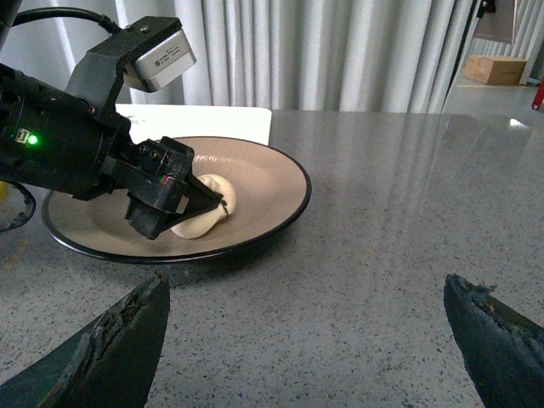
(1) Let me know whether the table located at (382, 256) is farther from the camera than 14 cm.
Solution: yes
(2) Report the depth value at the spot at (66, 326).
Solution: approx. 22.1 cm
(3) Estimate depth: the spot at (128, 219).
Solution: approx. 23.6 cm
(4) Which one is closer to the lens, the spot at (245, 268) or the spot at (342, 87), in this image?
Solution: the spot at (245, 268)
(5) What's the camera depth reading for the spot at (1, 202)?
Solution: approx. 36.0 cm
(6) Okay, the spot at (46, 125) versus the spot at (166, 51): which one's closer to the camera?
Solution: the spot at (46, 125)
